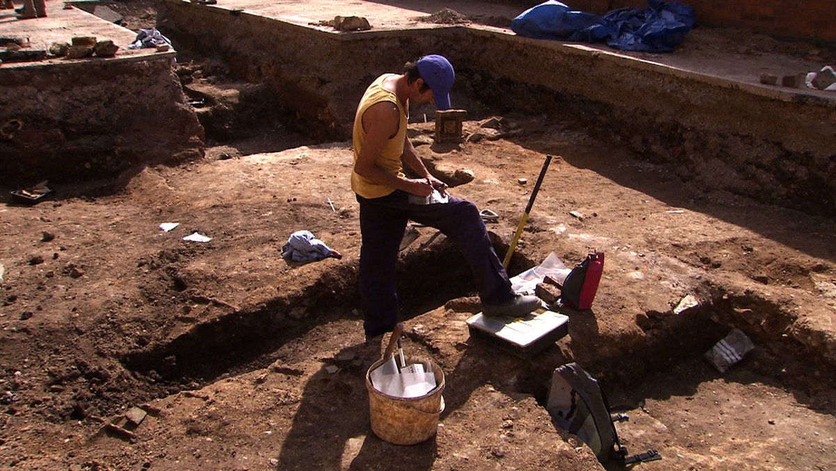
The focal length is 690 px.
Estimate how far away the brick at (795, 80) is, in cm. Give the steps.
Endpoints: (781, 80), (805, 80)
Actual size ≈ 21.7 cm
Size in pixels = 805 − 781 = 24 px
Depth = focal length × actual size / size in pixels = 690 × 21.7 / 24 = 623.9 cm
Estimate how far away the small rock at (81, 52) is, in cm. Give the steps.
Endpoints: (67, 52), (93, 52)
Actual size ≈ 25.7 cm
Size in pixels = 93 − 67 = 26 px
Depth = focal length × actual size / size in pixels = 690 × 25.7 / 26 = 682.0 cm
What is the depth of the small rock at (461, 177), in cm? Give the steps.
Endpoints: (451, 177), (475, 177)
Actual size ≈ 23.0 cm
Size in pixels = 475 − 451 = 24 px
Depth = focal length × actual size / size in pixels = 690 × 23.0 / 24 = 661.2 cm
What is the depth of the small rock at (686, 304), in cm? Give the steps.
Endpoints: (672, 311), (698, 300)
Actual size ≈ 18.4 cm
Size in pixels = √((698 − 672)² + (311 − 300)²) = 28 px
Depth = focal length × actual size / size in pixels = 690 × 18.4 / 28 = 453.4 cm
